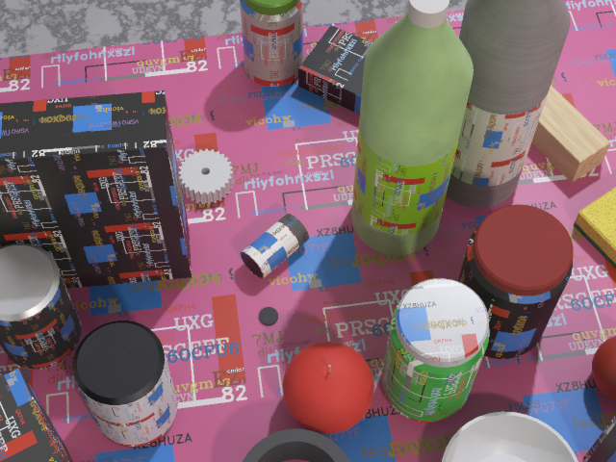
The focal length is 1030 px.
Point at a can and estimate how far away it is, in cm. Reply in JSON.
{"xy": [126, 382], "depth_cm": 82.0}
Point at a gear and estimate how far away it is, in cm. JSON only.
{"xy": [206, 176], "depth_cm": 103.0}
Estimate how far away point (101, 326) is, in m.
0.846
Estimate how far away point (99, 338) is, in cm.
84.0
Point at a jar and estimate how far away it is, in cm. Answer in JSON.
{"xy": [518, 274], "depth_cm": 84.0}
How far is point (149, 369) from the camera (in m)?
0.826
